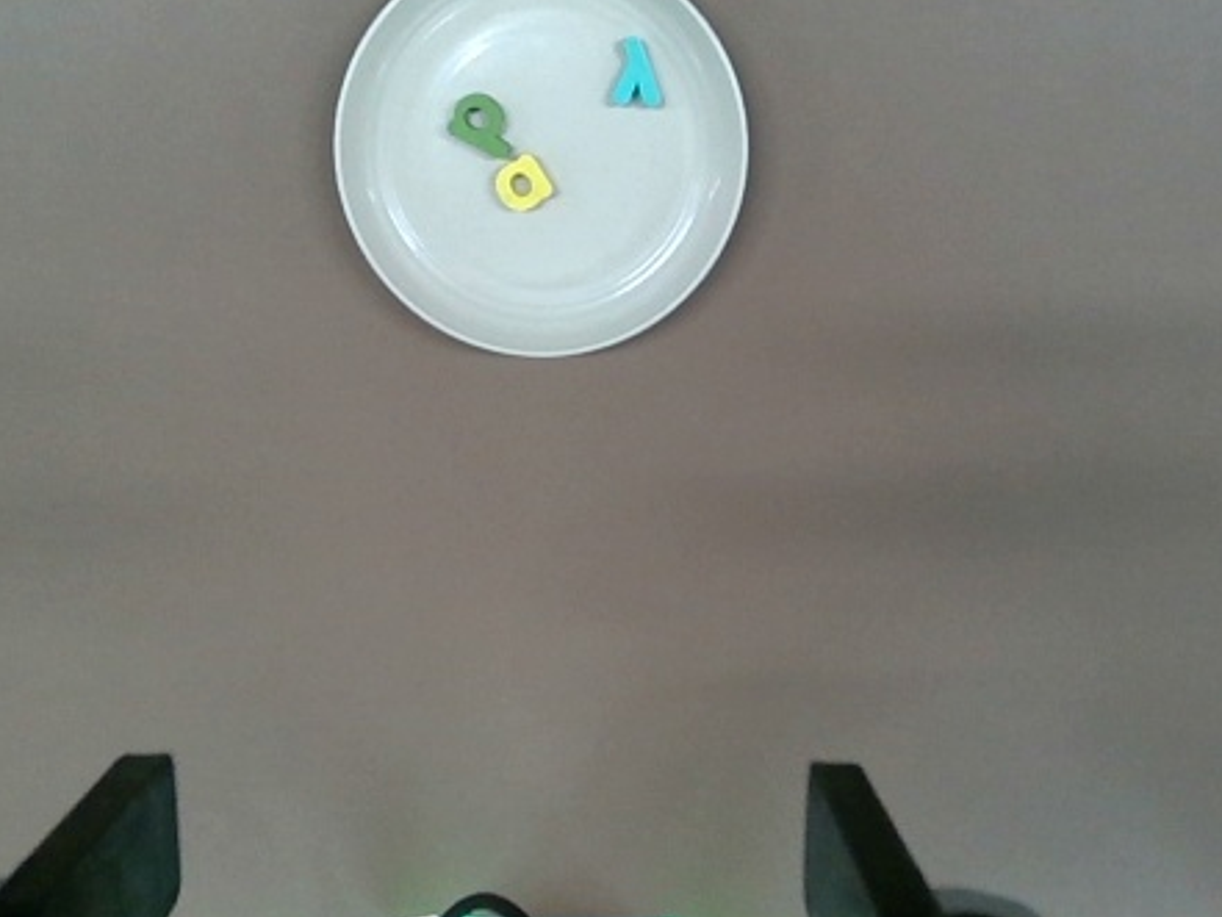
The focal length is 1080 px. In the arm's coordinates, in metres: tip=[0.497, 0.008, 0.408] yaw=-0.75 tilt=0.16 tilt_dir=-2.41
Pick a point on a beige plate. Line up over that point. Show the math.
Beige plate: at (566, 278)
Going straight down, the gripper lands at: (553, 296)
Error right in the image ≈ 0.007 m
Error up in the image ≈ 0.009 m
Image right, in the arm's axes = (cos(yaw), sin(yaw)) = (cos(-0.75), sin(-0.75)) = (0.732, -0.682)
Image up, in the arm's axes = (-sin(yaw), cos(yaw)) = (0.682, 0.732)
Move = error right · image right + error up · image up = 0.007 · (0.732, -0.682) + 0.009 · (0.682, 0.732) = (0.011, 0.002) m
Target = tip + move = (0.497, 0.008) + (0.011, 0.002) = (0.508, 0.010) m
Length of the move = √(0.011² + 0.002²) = 0.011 m
Lined up already (within 0.02 m)? 0.011 < 0.02, so yes
